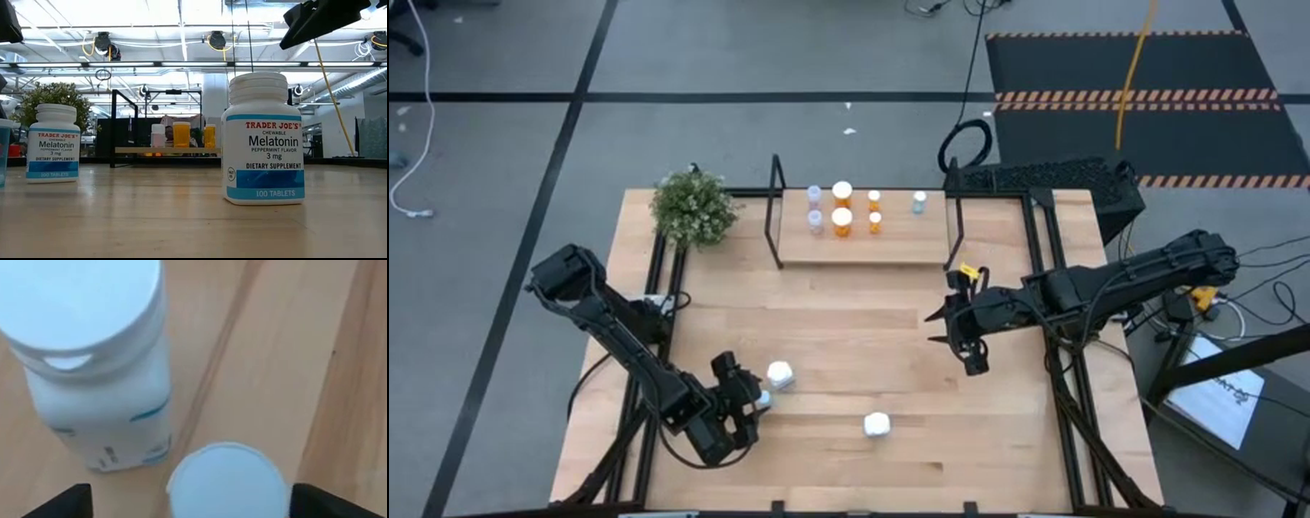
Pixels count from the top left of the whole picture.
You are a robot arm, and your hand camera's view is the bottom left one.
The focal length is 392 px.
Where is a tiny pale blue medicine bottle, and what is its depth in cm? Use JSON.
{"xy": [227, 501], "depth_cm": 8.7}
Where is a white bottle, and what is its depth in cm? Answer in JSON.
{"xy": [83, 336], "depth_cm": 7.5}
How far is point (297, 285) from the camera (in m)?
0.173
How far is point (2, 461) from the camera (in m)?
0.155
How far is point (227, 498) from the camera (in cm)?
8.7
